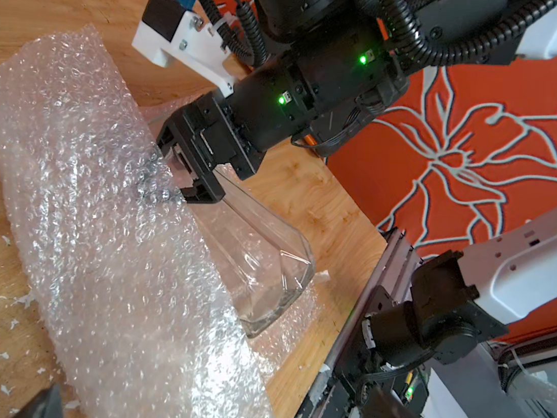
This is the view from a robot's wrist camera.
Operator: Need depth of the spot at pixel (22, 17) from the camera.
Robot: 34.1 centimeters
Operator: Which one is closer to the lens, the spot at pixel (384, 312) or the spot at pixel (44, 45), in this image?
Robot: The spot at pixel (44, 45)
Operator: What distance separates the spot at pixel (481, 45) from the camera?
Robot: 21.3 centimeters
